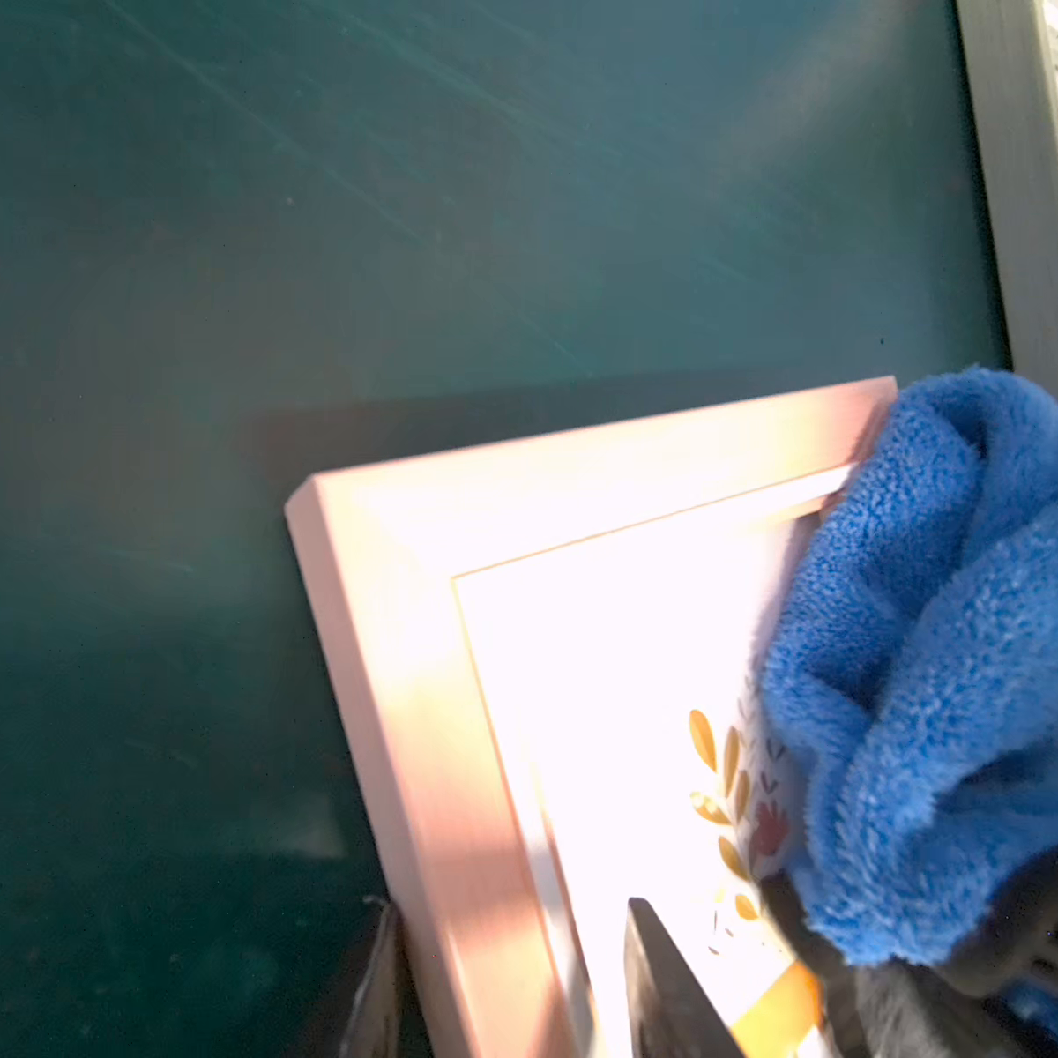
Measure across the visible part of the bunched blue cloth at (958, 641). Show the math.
True size ≈ 9.0 cm
Opposite edges: (901, 392), (1013, 876)
Apparent size = √((1013 − 901)² + (876 − 392)²) = 497 px
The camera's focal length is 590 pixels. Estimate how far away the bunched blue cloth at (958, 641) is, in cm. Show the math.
Distance from the camera = focal length × true size ÷ apparent size = 590 × 9.0 ÷ 497 = 10.7 cm
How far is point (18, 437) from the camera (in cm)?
8.1
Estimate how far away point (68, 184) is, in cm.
8.6
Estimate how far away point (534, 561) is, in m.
0.09
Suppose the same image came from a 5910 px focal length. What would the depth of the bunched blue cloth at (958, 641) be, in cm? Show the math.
Distance from the camera = focal length × true size ÷ apparent size = 5910 × 9.0 ÷ 497 = 107.0 cm
